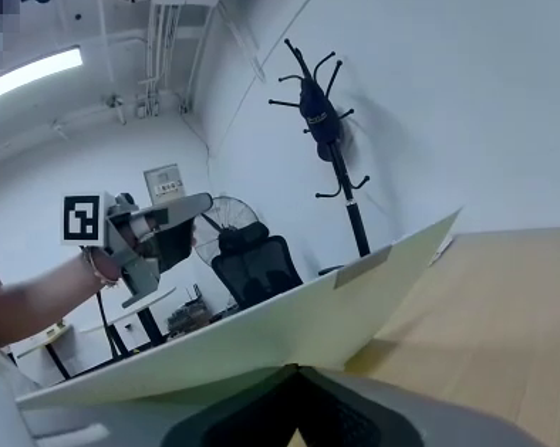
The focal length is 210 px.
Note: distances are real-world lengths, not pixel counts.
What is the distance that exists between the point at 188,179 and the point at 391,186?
2.660 meters

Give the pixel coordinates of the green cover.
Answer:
[269, 319]

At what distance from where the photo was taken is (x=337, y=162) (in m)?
0.892

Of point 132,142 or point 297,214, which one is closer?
point 297,214

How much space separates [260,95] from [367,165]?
1.058 meters

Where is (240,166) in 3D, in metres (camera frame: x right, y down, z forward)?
(-0.394, -0.577, 2.188)

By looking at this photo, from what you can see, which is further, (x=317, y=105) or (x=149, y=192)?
(x=149, y=192)

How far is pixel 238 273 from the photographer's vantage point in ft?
4.273

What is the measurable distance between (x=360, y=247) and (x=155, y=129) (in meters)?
3.107

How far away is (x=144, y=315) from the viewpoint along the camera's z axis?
1660 mm

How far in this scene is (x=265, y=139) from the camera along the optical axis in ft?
5.520

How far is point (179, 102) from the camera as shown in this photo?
2772 millimetres

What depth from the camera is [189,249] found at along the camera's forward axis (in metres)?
0.316

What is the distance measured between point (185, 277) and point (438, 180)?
2823 millimetres

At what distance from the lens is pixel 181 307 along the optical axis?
254.5 centimetres

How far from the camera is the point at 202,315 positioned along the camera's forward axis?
2498 millimetres

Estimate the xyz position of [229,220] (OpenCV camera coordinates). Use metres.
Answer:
(-0.496, -0.034, 2.122)

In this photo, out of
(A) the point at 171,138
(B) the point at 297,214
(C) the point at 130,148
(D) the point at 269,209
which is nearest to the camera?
(B) the point at 297,214
